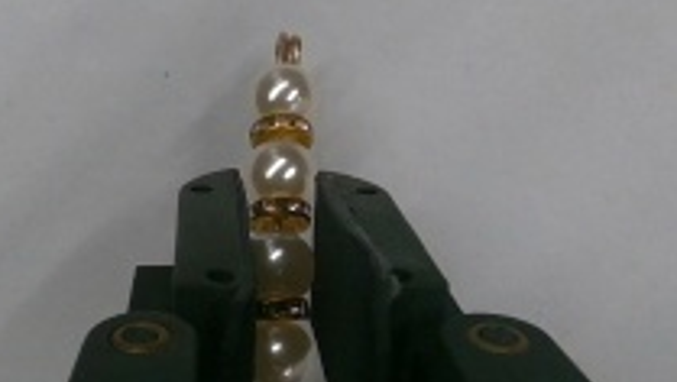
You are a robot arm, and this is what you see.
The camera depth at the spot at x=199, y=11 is 5 inches.
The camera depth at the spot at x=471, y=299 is 5 inches.
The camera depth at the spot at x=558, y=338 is 5 inches.
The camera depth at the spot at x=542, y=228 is 5 inches.
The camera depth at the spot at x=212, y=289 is 3 inches.
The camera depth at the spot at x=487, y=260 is 5 inches.
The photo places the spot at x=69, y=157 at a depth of 5 inches.
